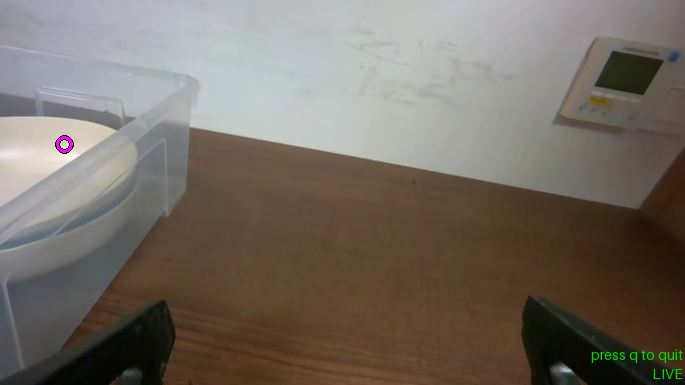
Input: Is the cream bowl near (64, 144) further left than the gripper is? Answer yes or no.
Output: Yes.
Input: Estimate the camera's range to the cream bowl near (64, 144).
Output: Close to 36.4 cm.
